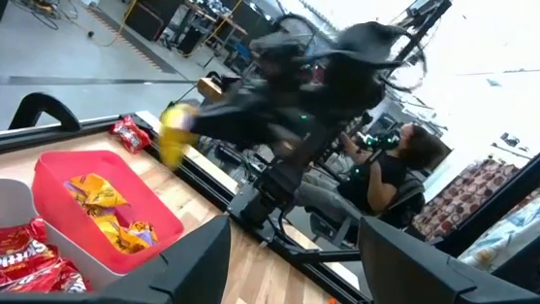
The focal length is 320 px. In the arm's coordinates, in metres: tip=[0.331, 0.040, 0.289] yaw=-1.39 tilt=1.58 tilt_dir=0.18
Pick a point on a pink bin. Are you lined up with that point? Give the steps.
Pink bin: pixel (103, 210)
Spot straight below the gripper: below the image
Offset right in the image ~ -0.120 m
Offset up in the image ~ 0.322 m
Image right, in the arm's axes = (cos(yaw), sin(yaw)) = (cos(-1.39), sin(-1.39)) = (0.180, -0.984)
Image up, in the arm's axes = (-sin(yaw), cos(yaw)) = (0.984, 0.180)
Move = offset right * image right + offset up * image up = -0.120 * (0.180, -0.984) + 0.322 * (0.984, 0.180) = (0.295, 0.176) m
Goal = tip + move = (0.331, 0.040) + (0.295, 0.176) = (0.626, 0.216) m
Length of the move = sqrt(0.295**2 + 0.176**2) = 0.344 m
Lined up (within 0.02 m)? 0.344 >= 0.02, so no
